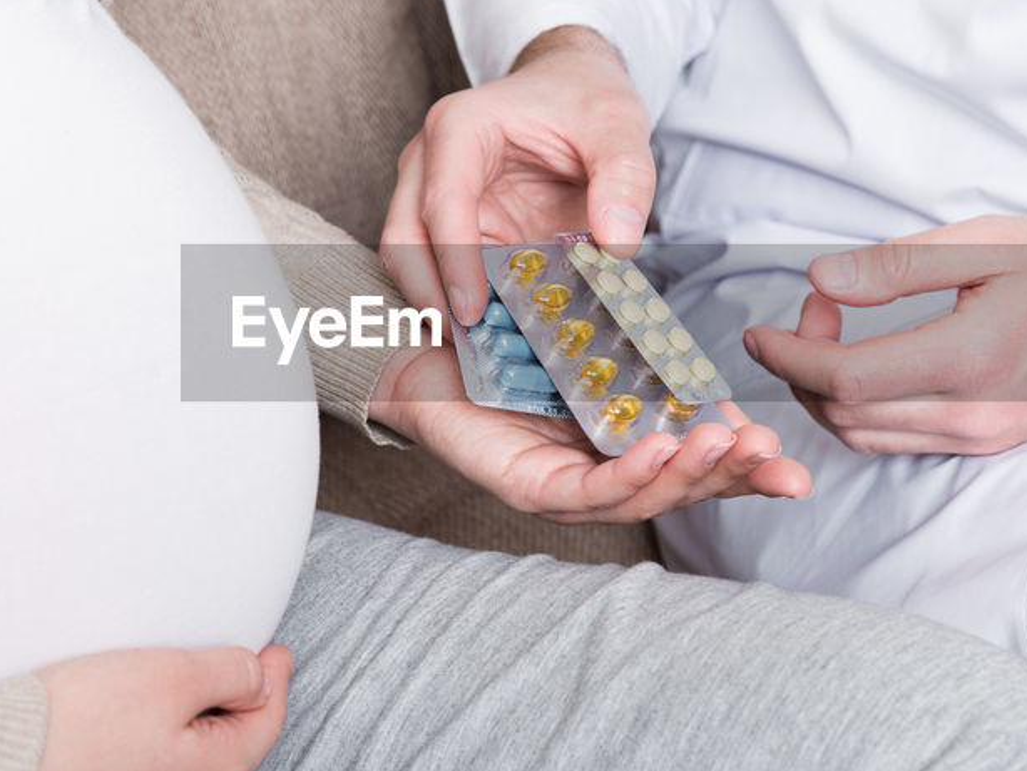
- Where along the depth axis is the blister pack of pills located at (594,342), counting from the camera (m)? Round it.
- Around 0.89 metres
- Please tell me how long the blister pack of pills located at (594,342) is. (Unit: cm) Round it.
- Around 10 centimetres
